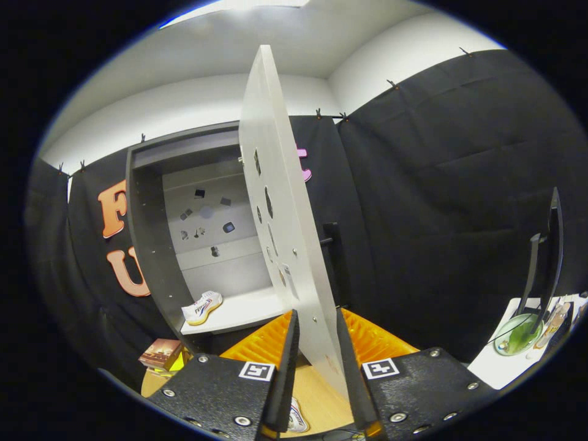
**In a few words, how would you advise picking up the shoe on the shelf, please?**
Grip its sides gently and lift.

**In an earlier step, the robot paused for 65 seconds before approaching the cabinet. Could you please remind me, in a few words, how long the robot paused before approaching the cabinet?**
It paused for 65 seconds.

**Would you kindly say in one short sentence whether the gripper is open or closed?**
The gripper is open, with its two fingers apart.

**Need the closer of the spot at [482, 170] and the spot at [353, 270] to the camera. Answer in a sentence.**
Pretty sure it's the spot at [482, 170].

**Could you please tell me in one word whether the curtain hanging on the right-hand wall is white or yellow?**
Black.

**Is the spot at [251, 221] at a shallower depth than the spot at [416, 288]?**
yep

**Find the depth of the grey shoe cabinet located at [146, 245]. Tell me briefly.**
43.6 cm or so.

